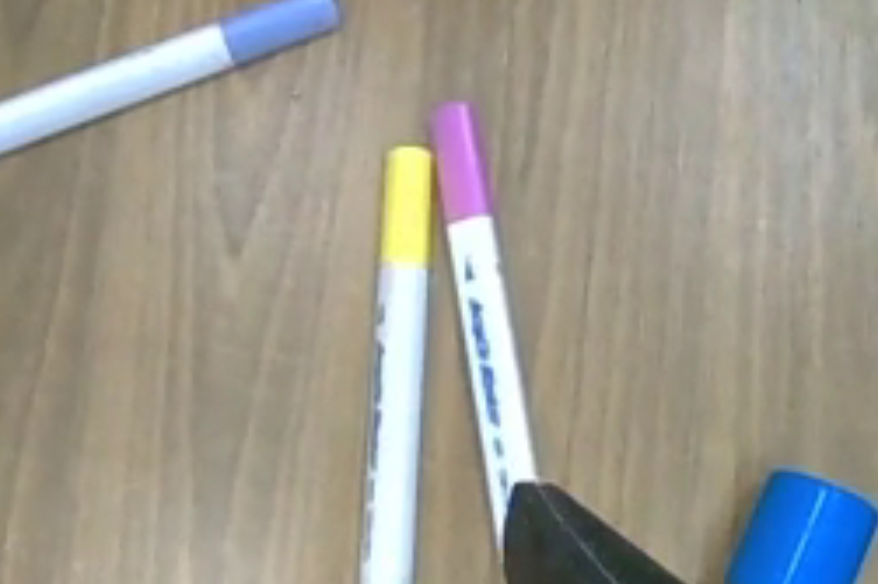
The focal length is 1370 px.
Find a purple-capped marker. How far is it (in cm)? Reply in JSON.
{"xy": [120, 82], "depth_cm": 36.4}
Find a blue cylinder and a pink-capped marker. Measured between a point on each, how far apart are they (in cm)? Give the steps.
Blue cylinder: at (795, 547), depth ≈ 31.5 cm
Pink-capped marker: at (480, 319), depth ≈ 34.4 cm
Difference in the image plane ≈ 8.7 cm
Depth difference = 34.4 - 31.5 = 2.9 cm
Distance = sqrt(difference in the image plane^2 + depth difference^2) = sqrt(8.7^2 + 2.9^2) = 9.2 cm
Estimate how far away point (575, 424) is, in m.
0.349
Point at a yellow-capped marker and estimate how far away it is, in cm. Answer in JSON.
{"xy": [397, 389], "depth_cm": 34.6}
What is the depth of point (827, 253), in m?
0.346
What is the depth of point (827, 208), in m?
0.348
